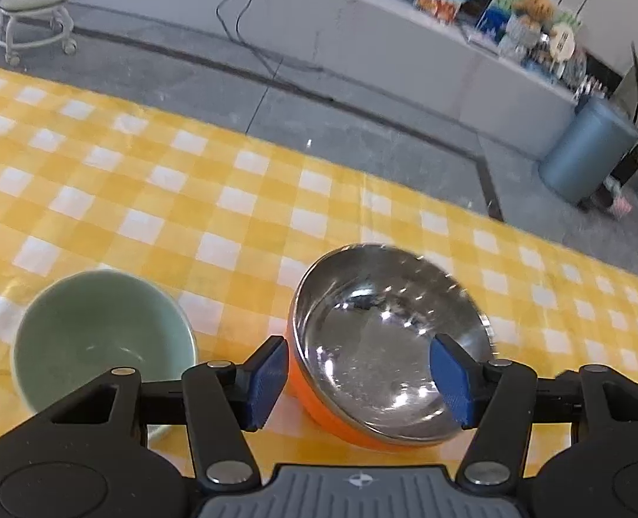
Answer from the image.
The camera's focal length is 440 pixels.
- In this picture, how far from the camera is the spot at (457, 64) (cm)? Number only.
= 134.6
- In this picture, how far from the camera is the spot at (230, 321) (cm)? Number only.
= 27.9
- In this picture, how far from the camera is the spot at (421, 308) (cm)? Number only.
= 26.6
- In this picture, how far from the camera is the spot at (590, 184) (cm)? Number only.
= 138.0
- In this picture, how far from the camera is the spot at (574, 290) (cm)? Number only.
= 42.5
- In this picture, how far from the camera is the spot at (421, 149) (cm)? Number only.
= 129.7
